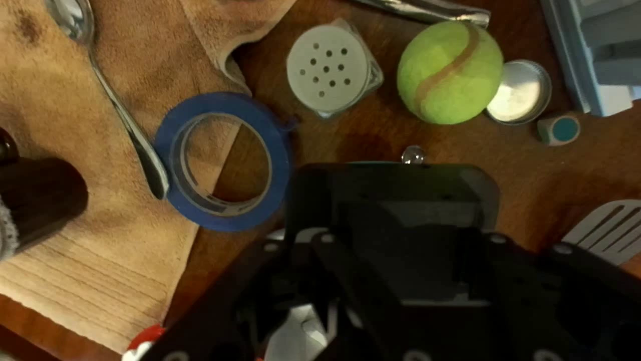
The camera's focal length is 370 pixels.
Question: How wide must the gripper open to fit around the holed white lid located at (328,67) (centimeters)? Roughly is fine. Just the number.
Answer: 4

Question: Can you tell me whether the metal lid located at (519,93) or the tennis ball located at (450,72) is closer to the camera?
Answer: tennis ball

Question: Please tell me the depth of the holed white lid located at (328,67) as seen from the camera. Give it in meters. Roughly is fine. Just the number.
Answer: 0.18

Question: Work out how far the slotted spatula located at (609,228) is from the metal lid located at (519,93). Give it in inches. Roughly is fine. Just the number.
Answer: 4

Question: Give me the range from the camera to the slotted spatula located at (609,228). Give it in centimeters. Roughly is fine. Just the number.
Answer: 25

